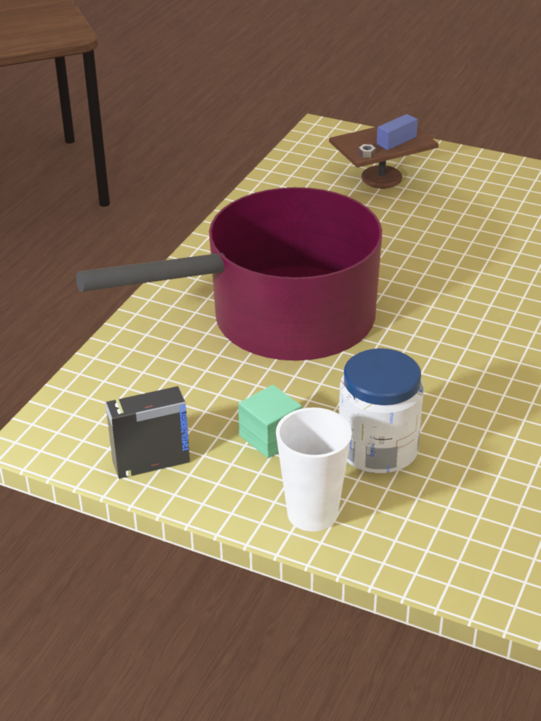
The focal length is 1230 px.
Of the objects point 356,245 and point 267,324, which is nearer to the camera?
point 267,324

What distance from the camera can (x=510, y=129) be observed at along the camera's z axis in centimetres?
354.3

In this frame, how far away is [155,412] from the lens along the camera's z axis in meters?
1.217

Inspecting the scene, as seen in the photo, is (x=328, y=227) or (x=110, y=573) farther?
(x=110, y=573)

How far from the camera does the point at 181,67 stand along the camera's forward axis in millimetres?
3902

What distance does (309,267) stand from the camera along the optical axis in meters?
1.552

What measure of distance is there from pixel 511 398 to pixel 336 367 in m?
0.199

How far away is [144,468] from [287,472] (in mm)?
179

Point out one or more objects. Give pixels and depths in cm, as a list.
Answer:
- pot (280, 249): 154.0 cm
- block (396, 132): 166.9 cm

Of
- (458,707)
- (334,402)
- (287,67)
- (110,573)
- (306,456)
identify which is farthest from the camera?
(287,67)

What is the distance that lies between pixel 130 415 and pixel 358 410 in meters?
0.225

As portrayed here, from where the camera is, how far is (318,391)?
1.363 m

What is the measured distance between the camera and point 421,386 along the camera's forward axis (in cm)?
122.8

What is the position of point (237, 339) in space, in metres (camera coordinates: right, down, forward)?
(-0.039, -0.024, 1.425)

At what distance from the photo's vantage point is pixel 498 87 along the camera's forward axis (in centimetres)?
376.4

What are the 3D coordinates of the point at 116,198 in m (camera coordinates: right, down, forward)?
(-0.409, -0.432, 3.260)

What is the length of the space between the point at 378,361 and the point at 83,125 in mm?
2546

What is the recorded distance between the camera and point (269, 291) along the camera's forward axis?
4.434ft
